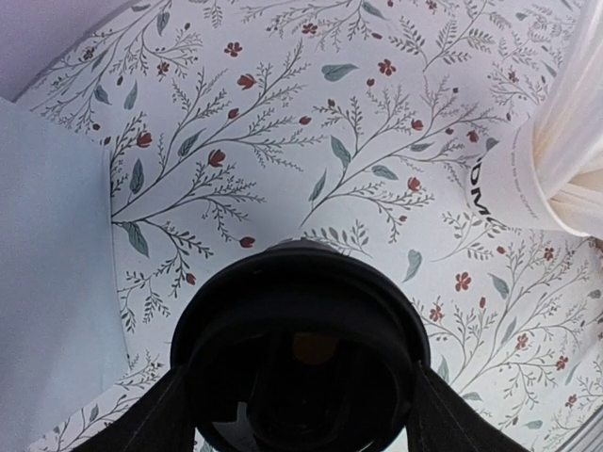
Is the cup at (x=297, y=292) in excess of 1 inch from the lens? Reply YES or NO. YES
Is the point at (x=483, y=411) in excess of 20 inches from the lens? Reply YES or NO. NO
Is the point at (x=178, y=186) in excess of 5 inches from the lens? Reply YES or NO. YES
Is the point at (x=214, y=42) in excess of 5.7 inches from the lens? Reply YES or NO. YES
